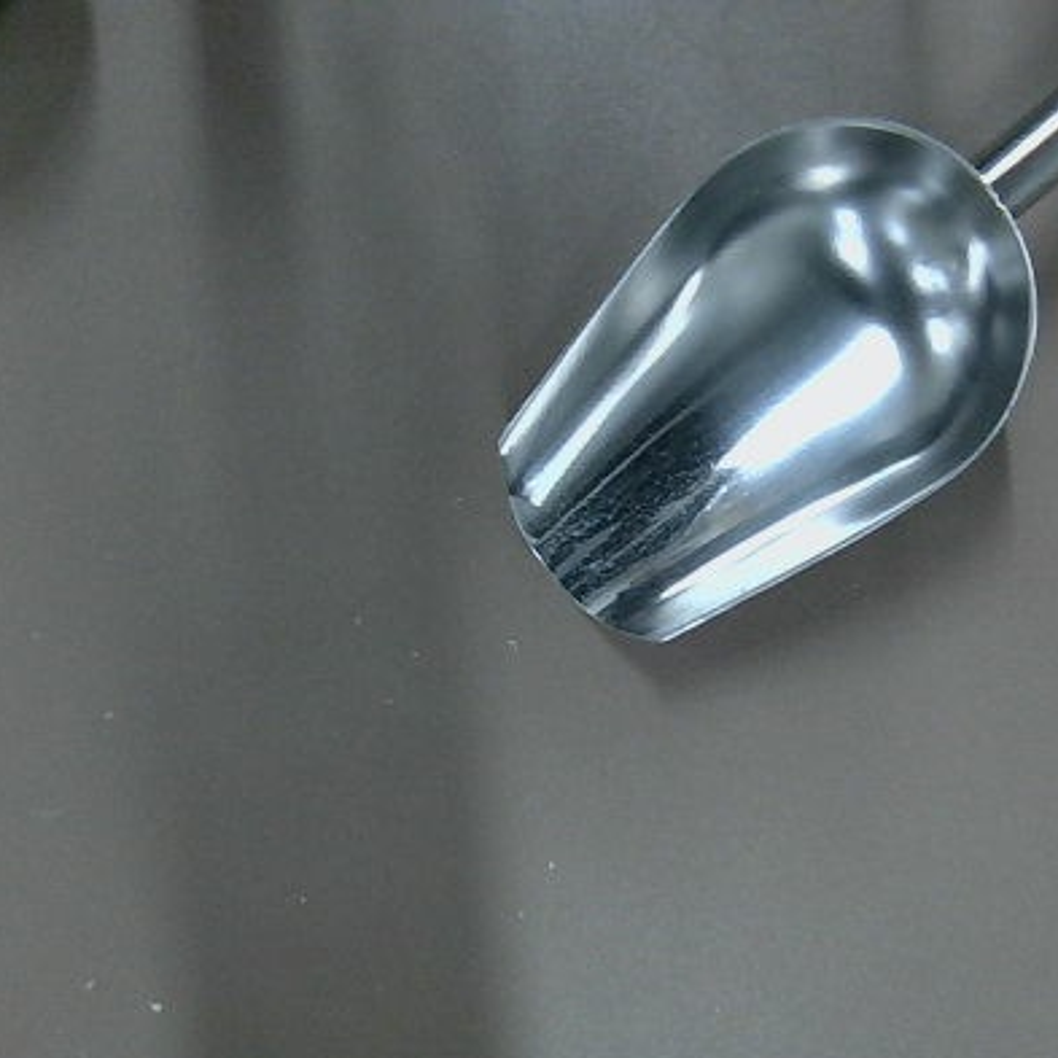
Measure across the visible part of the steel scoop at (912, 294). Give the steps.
Physical size ≈ 9.1 cm
Edges: (759, 141), (1016, 398)
Size in the image = √((1016 - 759)² + (398 - 141)²) = 363 px
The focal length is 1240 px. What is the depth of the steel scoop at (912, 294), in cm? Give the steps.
Depth = focal length · physical size / size in the image = 1240 · 9.1 / 363 = 31.1 cm
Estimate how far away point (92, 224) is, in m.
0.349
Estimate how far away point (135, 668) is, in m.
0.351
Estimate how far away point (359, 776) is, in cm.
35.1
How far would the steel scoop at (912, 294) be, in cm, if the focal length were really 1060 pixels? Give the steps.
Depth = focal length · physical size / size in the image = 1060 · 9.1 / 363 = 26.6 cm
